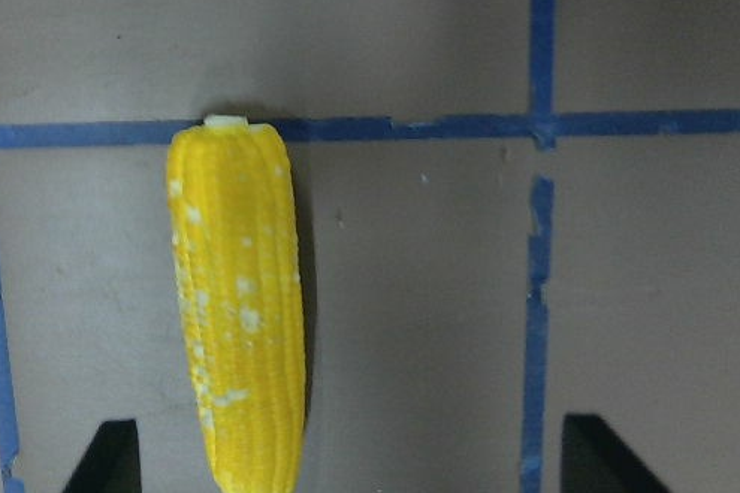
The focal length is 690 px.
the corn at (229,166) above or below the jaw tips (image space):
above
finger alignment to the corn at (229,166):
3 cm left; 5 cm up
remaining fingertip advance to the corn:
9 cm
